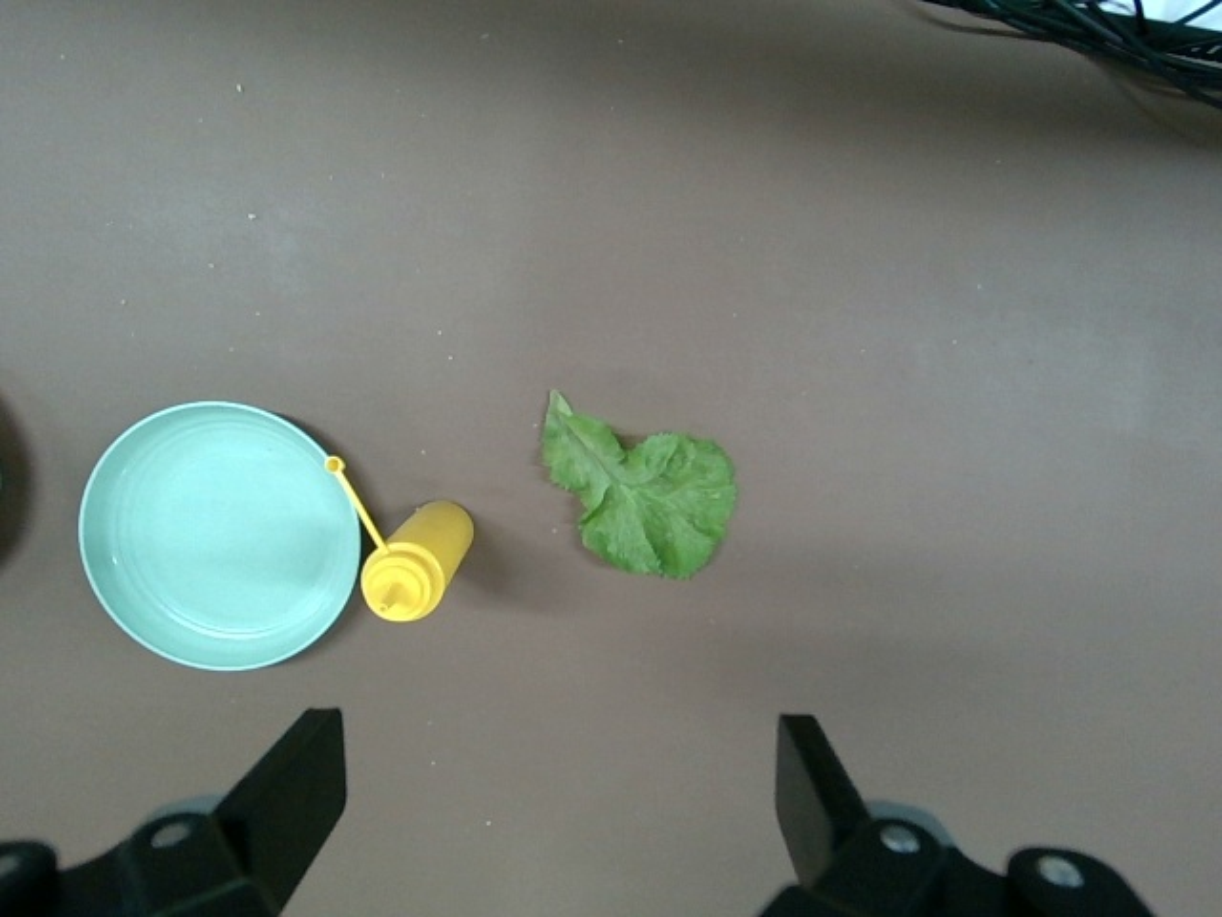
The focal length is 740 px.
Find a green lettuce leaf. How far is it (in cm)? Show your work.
Location: (659, 497)
Endpoints: (549, 468), (726, 523)
Span in the image = √((726 − 549)² + (523 − 468)²) = 185 px
Actual span ≈ 14.2 cm
Distance from the camera = focal length × actual span / span in the image = 740 × 14.2 / 185 = 56.8 cm
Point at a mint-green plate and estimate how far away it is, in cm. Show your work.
Location: (218, 526)
Endpoints: (156, 415), (278, 659)
Span in the image = √((278 − 156)² + (659 − 415)²) = 273 px
Actual span ≈ 19.7 cm
Distance from the camera = focal length × actual span / span in the image = 740 × 19.7 / 273 = 53.4 cm
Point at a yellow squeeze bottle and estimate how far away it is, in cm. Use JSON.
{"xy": [409, 568], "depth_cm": 41.1}
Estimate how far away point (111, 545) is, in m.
0.538
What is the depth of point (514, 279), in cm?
54.4
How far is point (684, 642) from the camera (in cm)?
58.4
